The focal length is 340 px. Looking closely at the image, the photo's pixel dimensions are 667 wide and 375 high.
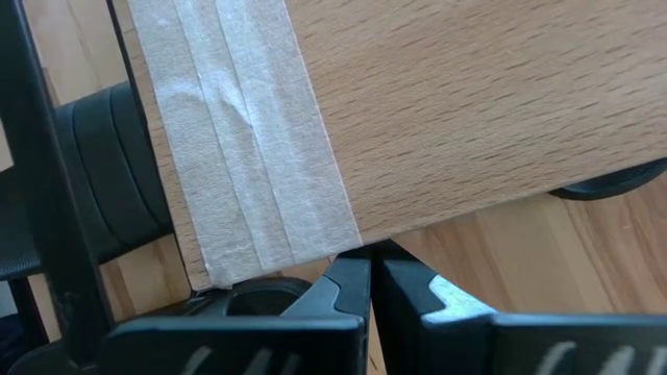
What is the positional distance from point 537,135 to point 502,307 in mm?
174

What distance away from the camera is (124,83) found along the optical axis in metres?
0.216

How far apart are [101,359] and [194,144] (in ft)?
0.210

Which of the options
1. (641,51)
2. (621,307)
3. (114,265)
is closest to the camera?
(641,51)

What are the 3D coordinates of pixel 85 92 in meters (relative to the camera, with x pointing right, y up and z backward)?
(-0.211, 0.079, -0.278)

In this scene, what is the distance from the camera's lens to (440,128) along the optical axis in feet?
0.253

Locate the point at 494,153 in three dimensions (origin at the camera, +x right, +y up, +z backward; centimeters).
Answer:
(3.4, 0.8, -7.5)

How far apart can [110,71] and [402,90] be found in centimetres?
28.8

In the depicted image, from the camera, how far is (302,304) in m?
0.062

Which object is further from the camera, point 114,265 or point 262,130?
point 114,265

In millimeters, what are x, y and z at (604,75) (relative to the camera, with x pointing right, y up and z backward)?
(56, 24, -70)

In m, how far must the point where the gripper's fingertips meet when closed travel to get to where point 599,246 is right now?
0.171

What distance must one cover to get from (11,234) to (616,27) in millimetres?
361

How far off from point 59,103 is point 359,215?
1.069 feet

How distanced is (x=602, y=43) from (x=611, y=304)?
19.5 centimetres

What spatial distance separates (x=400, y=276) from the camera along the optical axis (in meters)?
0.074

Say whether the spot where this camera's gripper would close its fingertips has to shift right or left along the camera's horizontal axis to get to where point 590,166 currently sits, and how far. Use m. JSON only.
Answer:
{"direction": "right", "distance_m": 0.042}

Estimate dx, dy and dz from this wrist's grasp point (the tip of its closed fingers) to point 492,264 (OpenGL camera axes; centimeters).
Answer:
(8.6, -3.0, -10.4)

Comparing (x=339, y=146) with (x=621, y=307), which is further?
(x=621, y=307)

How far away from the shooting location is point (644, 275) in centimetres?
19.5

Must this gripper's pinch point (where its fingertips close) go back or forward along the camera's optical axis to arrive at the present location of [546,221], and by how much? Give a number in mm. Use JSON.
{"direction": "forward", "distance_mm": 97}

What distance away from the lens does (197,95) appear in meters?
0.092

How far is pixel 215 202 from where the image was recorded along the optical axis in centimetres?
9.0

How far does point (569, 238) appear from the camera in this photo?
20.3cm

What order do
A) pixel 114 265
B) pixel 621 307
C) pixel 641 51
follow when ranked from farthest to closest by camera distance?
pixel 114 265 → pixel 621 307 → pixel 641 51

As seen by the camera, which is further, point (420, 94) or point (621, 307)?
point (621, 307)

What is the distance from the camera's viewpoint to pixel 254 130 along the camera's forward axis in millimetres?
89
